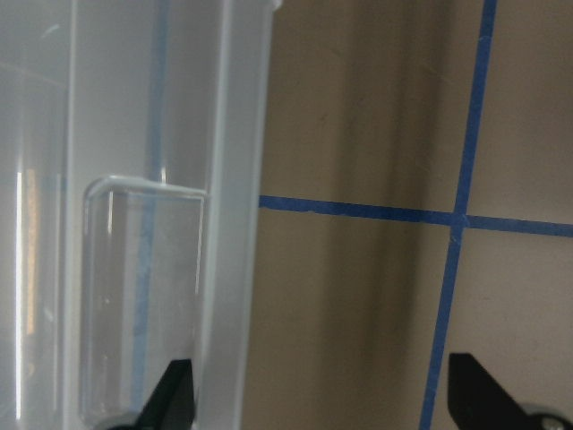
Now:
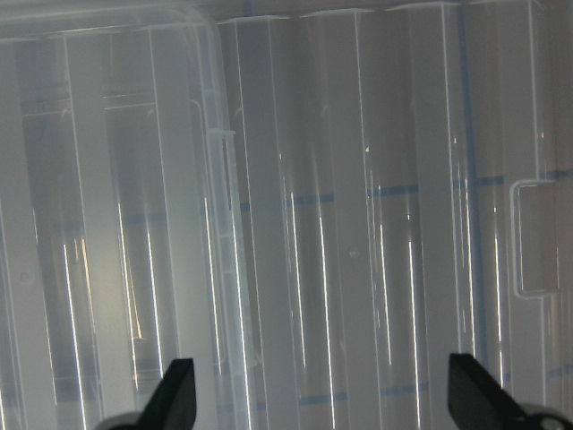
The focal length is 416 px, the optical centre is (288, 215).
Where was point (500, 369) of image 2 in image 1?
out of view
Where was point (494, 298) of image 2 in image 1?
hidden
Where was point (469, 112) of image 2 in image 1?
[478, 114]
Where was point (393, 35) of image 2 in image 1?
out of view
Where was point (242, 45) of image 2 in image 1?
out of view
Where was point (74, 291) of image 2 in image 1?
out of view
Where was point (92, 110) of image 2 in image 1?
out of view
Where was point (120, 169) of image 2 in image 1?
out of view
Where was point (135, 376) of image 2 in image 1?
out of view
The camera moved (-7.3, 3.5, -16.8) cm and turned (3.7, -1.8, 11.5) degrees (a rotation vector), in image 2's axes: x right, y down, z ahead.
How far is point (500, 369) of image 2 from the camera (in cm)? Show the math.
Same point in image 1: out of view, so can't triangulate
Estimated depth ≈ 50.3 cm
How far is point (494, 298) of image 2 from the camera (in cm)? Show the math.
Same point in image 1: hidden, so can't triangulate
Estimated depth ≈ 49.7 cm
